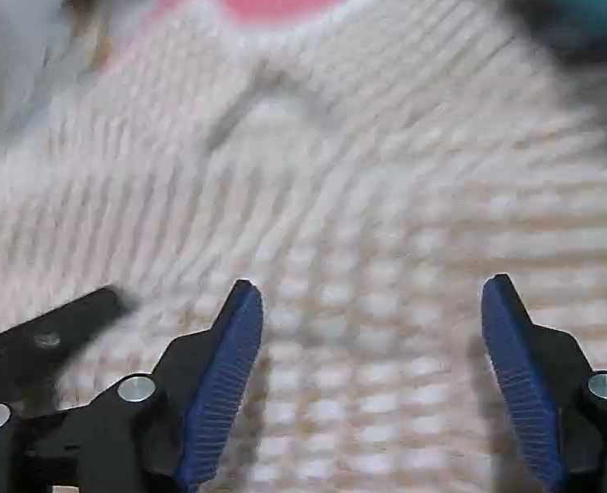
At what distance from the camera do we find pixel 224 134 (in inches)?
10.58

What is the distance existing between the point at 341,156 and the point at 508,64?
0.088 m

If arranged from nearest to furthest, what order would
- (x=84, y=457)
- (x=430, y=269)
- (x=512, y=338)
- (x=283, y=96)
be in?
(x=84, y=457), (x=512, y=338), (x=430, y=269), (x=283, y=96)

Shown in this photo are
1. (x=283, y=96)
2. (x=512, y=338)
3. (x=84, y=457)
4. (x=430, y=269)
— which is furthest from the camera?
(x=283, y=96)

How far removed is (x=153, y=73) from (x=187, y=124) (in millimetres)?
60

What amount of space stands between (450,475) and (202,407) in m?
0.072

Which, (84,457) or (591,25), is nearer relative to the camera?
(84,457)

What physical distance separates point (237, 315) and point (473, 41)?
181 millimetres

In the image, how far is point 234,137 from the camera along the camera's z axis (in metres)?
0.263

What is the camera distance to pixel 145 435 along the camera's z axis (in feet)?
0.239

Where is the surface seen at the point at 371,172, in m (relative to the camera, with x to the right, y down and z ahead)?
(0.028, -0.031, 0.209)

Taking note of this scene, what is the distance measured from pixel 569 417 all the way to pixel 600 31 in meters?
0.214

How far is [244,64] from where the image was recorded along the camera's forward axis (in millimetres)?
281

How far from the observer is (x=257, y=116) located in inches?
10.56

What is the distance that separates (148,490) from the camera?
63 millimetres

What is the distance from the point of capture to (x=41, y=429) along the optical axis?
2.89 inches

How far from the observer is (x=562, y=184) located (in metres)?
0.167

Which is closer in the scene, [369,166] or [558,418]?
[558,418]

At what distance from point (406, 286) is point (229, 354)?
0.289ft

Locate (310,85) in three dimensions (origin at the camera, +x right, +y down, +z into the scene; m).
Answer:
(0.003, -0.083, 0.252)

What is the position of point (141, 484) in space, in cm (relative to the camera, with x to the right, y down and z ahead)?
(-2.3, 3.3, 6.2)

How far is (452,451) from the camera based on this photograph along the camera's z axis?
0.124 m
